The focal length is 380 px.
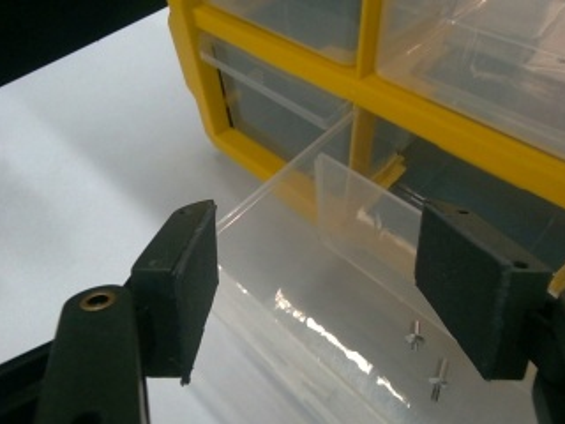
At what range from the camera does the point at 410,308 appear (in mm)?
228

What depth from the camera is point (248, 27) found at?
0.681 ft

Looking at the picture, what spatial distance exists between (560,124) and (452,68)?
0.04 meters

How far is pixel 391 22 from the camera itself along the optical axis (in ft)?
0.49

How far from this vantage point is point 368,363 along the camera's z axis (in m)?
0.21

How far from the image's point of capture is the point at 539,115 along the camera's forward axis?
13.0 centimetres

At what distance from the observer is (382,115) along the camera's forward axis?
0.556ft

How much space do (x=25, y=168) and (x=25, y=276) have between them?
11.1 cm

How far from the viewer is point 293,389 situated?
20.1cm

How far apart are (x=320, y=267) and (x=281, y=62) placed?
5.00 inches

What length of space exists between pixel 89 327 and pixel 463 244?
0.07m

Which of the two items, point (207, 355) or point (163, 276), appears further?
point (207, 355)

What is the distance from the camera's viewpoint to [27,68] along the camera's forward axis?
48.3cm

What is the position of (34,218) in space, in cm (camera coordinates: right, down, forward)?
(-18.9, 0.5, 28.9)

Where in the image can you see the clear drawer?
(297,292)

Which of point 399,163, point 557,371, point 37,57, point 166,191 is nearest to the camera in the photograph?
point 557,371

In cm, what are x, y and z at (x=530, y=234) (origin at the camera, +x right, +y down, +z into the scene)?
(14.8, 1.3, 22.7)

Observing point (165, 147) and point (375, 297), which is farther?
point (165, 147)
